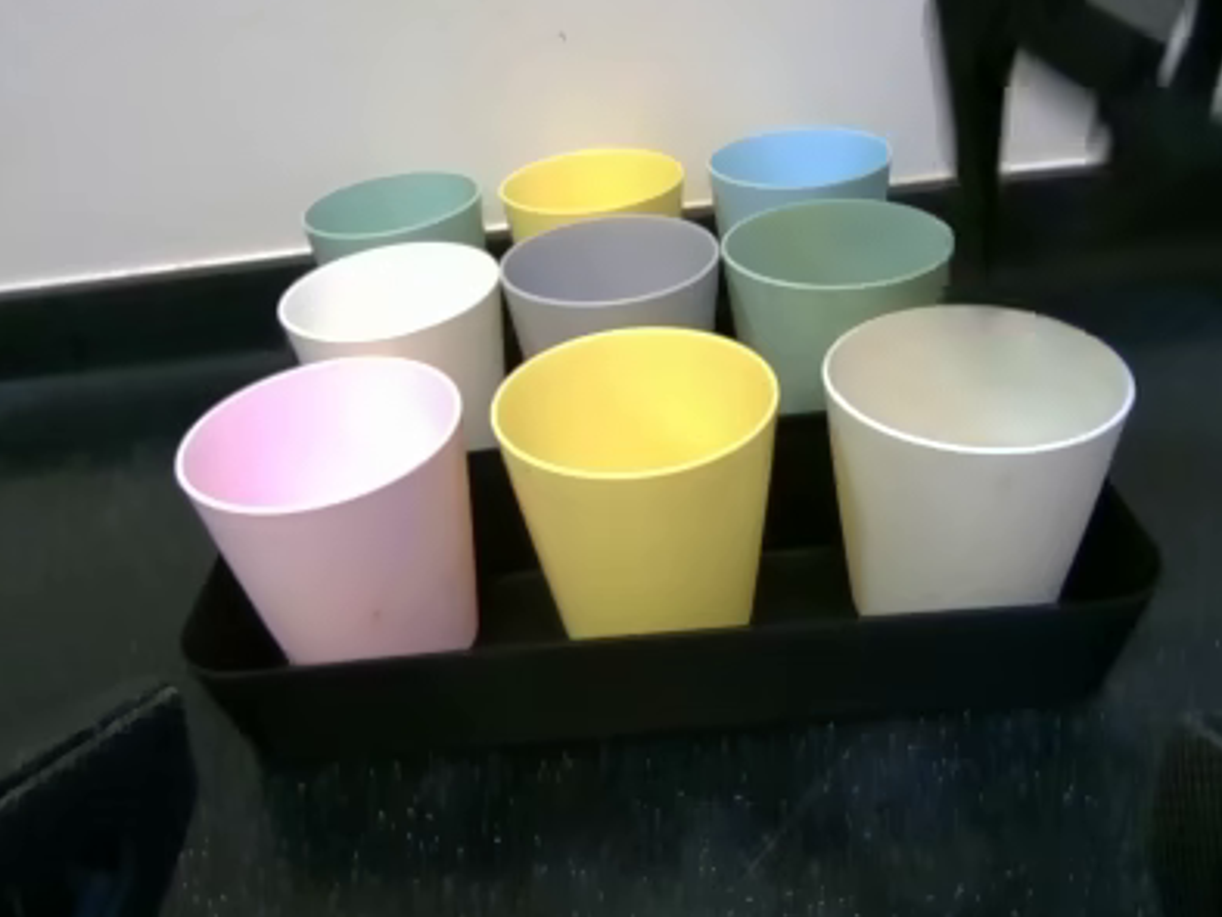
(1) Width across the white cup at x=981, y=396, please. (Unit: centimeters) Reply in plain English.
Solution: Measured across, the white cup at x=981, y=396 comes to 6.6 cm.
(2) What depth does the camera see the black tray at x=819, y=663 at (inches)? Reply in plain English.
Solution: Seen from the camera, the black tray at x=819, y=663 lies at a depth of 10.5 in.
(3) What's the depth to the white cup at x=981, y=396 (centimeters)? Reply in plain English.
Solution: Measured from the camera, the white cup at x=981, y=396 is 28.0 cm away.
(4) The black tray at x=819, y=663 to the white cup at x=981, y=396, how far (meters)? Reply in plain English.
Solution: distance from the black tray at x=819, y=663 to the white cup at x=981, y=396 is roughly 0.087 m
